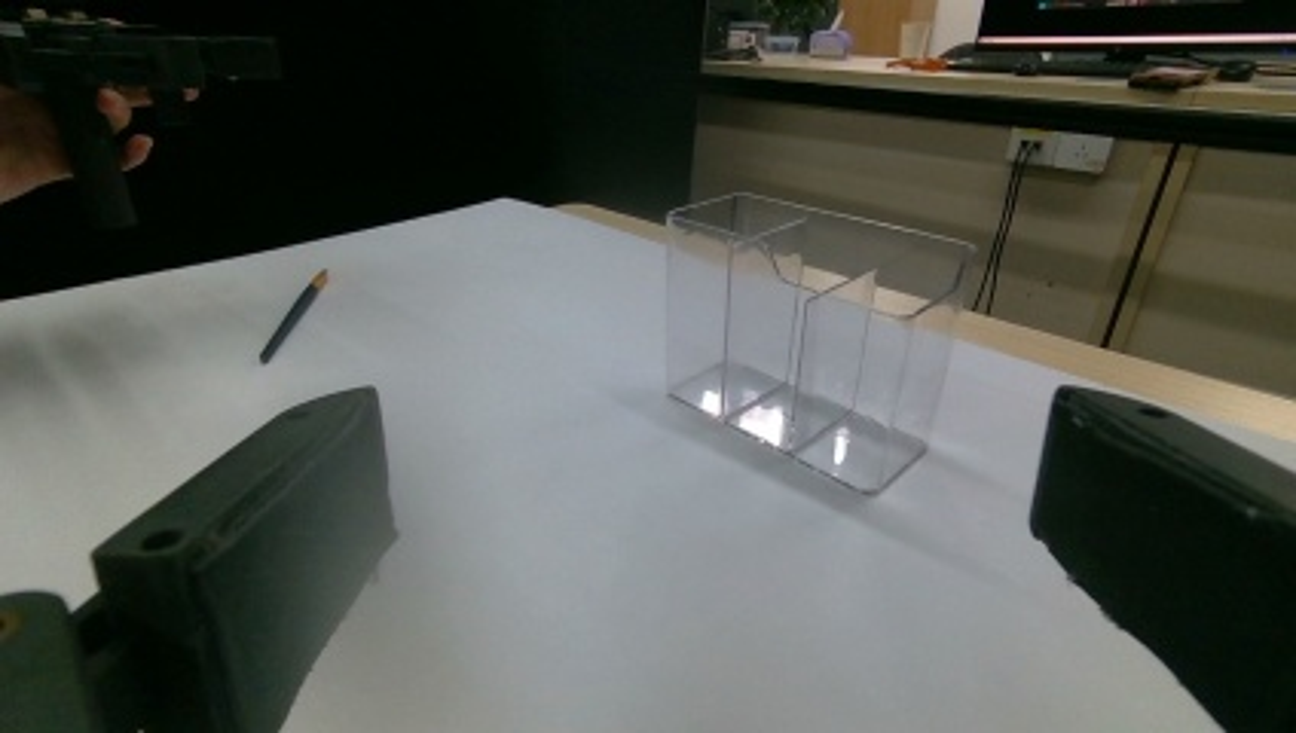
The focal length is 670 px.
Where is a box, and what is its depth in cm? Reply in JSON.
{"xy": [845, 374], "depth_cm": 27.7}
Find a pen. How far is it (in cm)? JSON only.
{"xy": [304, 300], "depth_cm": 47.1}
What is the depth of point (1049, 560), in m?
0.261
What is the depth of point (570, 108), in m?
1.181
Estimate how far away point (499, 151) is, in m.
1.104
